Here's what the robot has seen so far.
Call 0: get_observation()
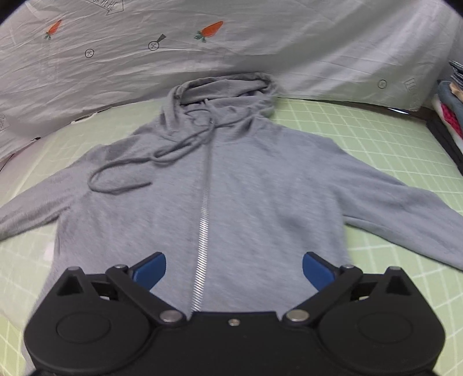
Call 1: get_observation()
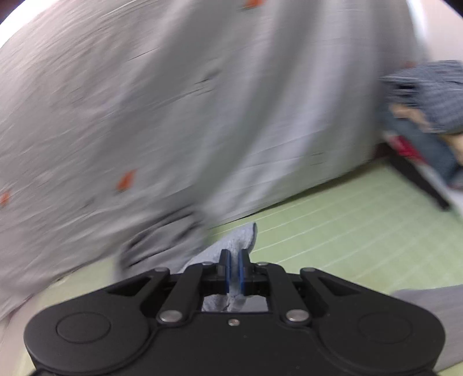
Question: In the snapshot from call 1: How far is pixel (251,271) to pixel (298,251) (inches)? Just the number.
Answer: 10.9

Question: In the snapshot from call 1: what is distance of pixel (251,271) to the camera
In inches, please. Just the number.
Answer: 3.8

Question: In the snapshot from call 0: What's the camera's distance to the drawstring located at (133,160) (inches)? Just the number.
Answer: 11.6

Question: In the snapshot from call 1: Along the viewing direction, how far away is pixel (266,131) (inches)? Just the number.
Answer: 17.6

